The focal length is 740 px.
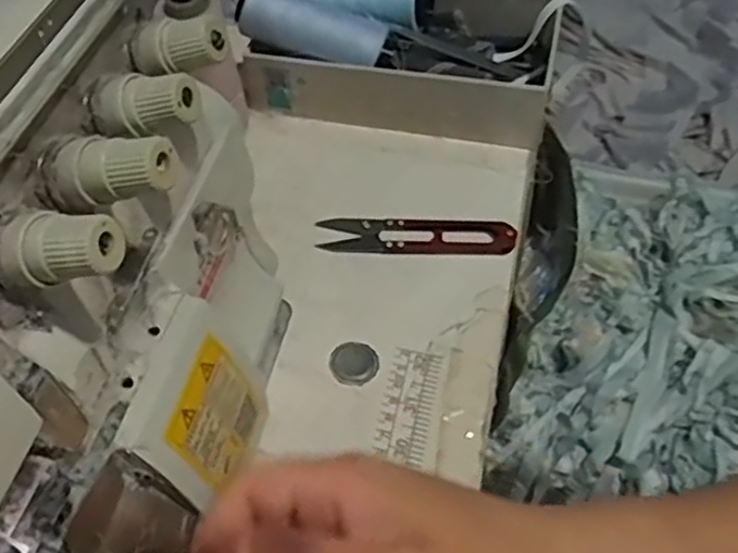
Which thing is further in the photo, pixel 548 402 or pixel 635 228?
pixel 635 228

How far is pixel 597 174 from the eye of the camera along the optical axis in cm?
110.5

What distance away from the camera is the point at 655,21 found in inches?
78.69

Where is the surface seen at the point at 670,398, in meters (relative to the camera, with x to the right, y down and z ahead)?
(0.313, 0.126, 0.828)

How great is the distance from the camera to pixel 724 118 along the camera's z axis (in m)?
1.737

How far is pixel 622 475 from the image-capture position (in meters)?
0.807

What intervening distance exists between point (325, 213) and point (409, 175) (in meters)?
0.064

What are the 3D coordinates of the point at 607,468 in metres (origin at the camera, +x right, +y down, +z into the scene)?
(0.243, 0.198, 0.813)

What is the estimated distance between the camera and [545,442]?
826 millimetres

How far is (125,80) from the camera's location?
0.787 feet

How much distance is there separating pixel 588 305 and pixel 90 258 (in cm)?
74.3

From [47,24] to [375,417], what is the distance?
0.253m

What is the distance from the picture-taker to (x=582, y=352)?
2.718 ft

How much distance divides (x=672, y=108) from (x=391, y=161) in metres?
1.558

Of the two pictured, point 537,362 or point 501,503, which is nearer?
point 501,503

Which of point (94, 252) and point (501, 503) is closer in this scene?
point (94, 252)

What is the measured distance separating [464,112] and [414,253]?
114 mm

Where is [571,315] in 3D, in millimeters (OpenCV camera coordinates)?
(224, 42, 864)

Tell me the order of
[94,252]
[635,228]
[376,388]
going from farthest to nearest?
[635,228] → [376,388] → [94,252]

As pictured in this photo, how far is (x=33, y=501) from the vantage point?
228 mm

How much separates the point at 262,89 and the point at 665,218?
0.597 m

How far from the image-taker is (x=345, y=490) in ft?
0.848

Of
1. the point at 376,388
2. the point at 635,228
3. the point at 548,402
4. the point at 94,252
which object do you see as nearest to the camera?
the point at 94,252
